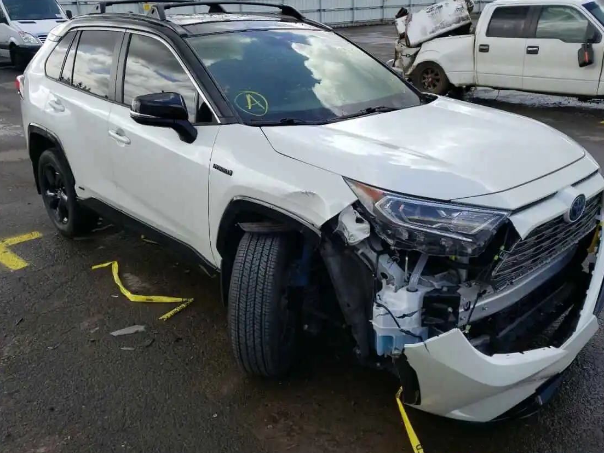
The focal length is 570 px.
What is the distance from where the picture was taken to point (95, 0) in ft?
73.7

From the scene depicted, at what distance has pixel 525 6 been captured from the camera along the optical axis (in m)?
9.29

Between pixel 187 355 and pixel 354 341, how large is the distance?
3.69 feet

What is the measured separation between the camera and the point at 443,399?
2.28 metres

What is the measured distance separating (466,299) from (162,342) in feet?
6.42

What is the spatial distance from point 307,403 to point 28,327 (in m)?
1.96

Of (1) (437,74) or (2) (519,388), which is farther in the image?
(1) (437,74)

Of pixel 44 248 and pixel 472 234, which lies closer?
pixel 472 234

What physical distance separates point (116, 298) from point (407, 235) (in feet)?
8.20

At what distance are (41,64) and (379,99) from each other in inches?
118

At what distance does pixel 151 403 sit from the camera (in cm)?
293

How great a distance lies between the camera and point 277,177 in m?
2.64

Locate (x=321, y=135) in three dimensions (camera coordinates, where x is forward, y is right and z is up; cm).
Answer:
(280, 10, 45)

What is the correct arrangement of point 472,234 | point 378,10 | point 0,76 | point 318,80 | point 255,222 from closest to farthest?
point 472,234
point 255,222
point 318,80
point 0,76
point 378,10

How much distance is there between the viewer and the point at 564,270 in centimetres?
288

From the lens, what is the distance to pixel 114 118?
12.1 feet

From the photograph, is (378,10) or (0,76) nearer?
(0,76)

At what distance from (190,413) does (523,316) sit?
168 centimetres

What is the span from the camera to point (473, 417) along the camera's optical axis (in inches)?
91.5

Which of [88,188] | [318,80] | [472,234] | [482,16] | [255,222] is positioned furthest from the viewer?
[482,16]

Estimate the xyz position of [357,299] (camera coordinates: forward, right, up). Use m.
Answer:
(2.47, 0.24, -0.32)

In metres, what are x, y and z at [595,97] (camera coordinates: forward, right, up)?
(8.89, 4.63, 2.03)

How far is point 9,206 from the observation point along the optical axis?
5888 mm
